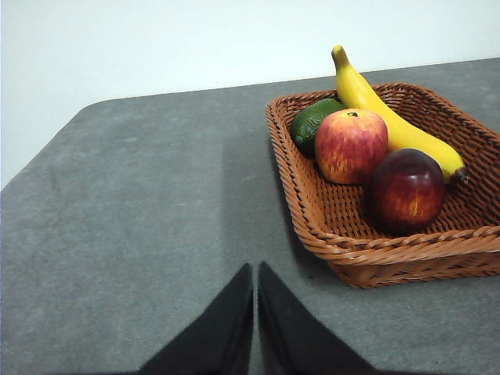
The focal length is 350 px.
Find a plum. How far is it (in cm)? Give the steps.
Pixel: (406, 190)
Edge pixels: (386, 230), (424, 153)
Apparent size = sqrt((424 - 386)^2 + (230 - 153)^2) = 86 px
Actual size ≈ 6.7 cm
Distance from the camera = focal length * actual size / apparent size = 350 * 6.7 / 86 = 27.3 cm
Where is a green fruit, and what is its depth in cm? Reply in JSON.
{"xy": [312, 120], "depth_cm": 38.7}
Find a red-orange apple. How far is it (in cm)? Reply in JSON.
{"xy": [351, 144], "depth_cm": 32.1}
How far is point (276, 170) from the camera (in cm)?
41.8
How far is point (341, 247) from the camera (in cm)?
21.3
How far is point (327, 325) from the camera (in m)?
0.237
